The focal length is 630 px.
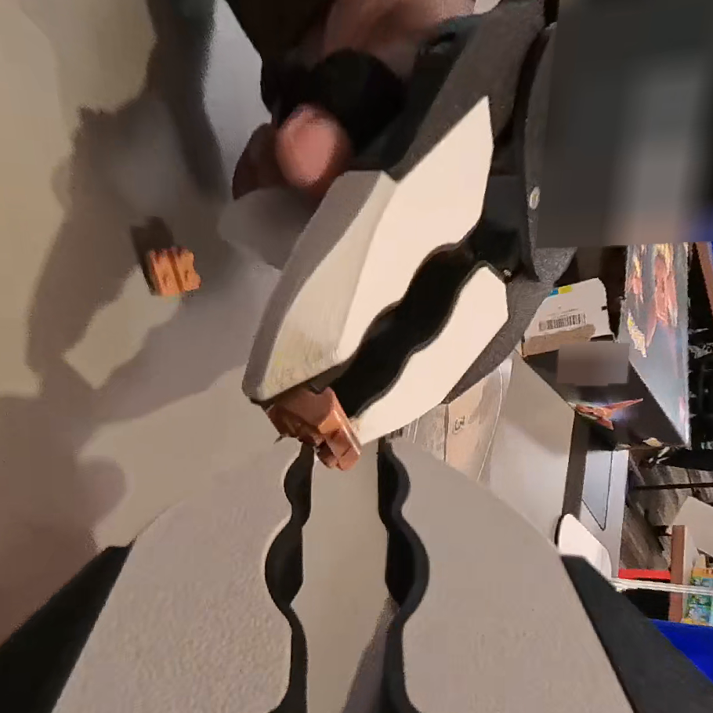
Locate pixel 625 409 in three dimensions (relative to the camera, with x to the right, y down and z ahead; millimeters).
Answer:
(246, 53, 584)

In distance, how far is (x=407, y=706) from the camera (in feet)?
0.21

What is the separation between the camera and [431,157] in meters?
0.16

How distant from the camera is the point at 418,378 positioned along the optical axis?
0.574 ft

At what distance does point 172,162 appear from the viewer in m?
0.26

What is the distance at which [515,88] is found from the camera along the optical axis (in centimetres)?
18.1

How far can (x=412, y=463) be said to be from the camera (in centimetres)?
11.5

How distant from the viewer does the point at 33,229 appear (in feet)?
0.68

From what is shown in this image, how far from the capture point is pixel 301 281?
0.14 metres

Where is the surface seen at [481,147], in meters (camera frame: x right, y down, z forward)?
(0.031, -0.050, 0.173)

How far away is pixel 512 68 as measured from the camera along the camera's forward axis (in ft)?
0.58
